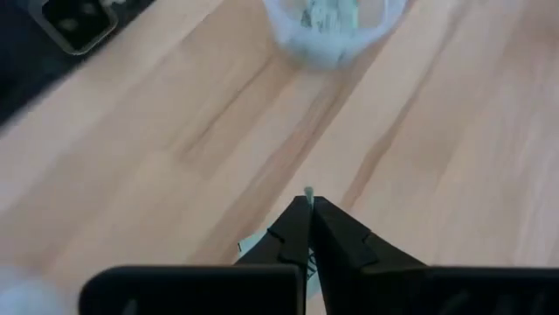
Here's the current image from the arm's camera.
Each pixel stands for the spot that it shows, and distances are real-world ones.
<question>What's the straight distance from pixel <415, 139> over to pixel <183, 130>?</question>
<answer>Approx. 179 millimetres</answer>
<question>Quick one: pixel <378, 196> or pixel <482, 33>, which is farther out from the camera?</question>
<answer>Pixel <482, 33></answer>
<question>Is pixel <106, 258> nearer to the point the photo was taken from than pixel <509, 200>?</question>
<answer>Yep</answer>
